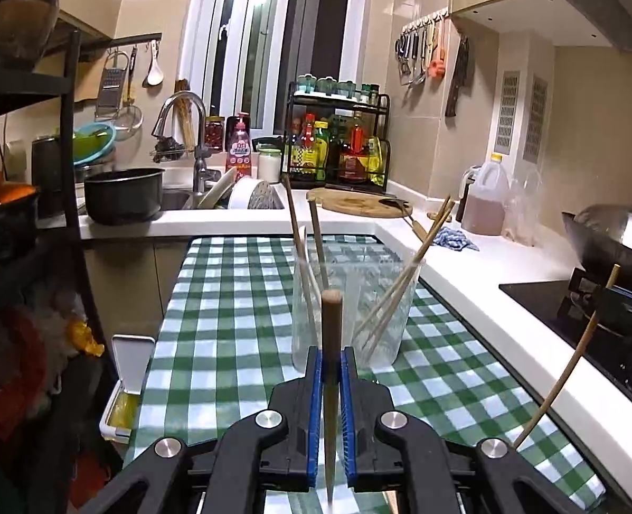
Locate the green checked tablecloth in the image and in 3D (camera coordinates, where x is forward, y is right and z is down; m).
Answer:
(226, 311), at (0.497, -0.142, 0.086)

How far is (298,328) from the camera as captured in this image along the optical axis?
37.3cm

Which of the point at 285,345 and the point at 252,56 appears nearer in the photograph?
the point at 285,345

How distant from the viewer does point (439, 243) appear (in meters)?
0.732

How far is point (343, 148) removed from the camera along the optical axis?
1.220m

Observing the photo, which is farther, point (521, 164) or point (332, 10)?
point (332, 10)

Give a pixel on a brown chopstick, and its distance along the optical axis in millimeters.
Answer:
(330, 380), 116 millimeters

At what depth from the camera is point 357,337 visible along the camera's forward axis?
0.387 meters

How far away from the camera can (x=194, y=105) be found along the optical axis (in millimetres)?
1180

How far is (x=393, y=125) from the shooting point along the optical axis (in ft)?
3.926

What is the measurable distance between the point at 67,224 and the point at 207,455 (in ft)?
2.733

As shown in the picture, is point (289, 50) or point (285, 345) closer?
point (285, 345)

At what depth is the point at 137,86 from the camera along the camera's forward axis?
1034 millimetres

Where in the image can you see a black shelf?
[73,133]

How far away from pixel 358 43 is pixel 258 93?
50.3 cm

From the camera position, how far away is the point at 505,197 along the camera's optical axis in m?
0.846

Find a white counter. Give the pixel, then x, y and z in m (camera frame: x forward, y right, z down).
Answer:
[490,290], at (0.528, 0.317, 0.059)

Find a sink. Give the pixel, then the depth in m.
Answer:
[184,195], 1.065 m

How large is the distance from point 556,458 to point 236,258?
679 millimetres

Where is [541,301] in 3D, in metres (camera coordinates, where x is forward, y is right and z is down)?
(0.492, 0.417, 0.077)

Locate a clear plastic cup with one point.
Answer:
[350,314]

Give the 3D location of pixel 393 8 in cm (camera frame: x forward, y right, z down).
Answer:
(111.3, 32.3, -112.0)

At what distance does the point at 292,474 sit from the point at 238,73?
147.0 centimetres
